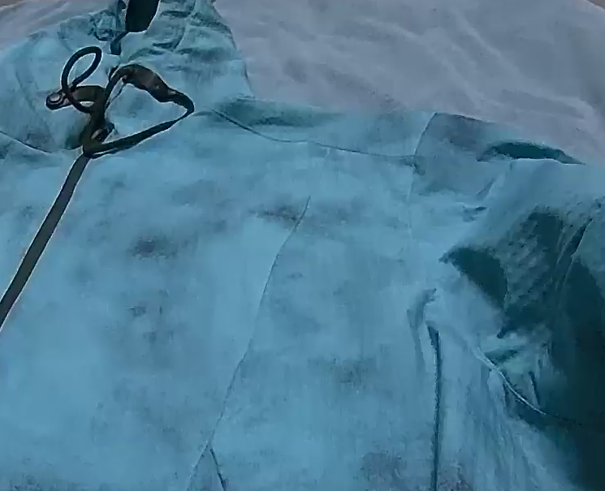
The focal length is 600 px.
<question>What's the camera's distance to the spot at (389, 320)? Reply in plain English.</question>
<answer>Looks like 22.6 cm.</answer>
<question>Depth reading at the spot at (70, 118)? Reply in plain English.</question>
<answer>The spot at (70, 118) sits about 46.6 cm away.</answer>
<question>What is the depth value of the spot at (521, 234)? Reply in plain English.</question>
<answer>Looks like 19.8 cm.</answer>
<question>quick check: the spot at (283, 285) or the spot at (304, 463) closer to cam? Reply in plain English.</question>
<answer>Closer: the spot at (304, 463)</answer>
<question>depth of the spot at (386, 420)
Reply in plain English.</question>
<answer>It's 18.5 cm away.</answer>
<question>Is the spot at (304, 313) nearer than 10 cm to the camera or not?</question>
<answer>Nope.</answer>
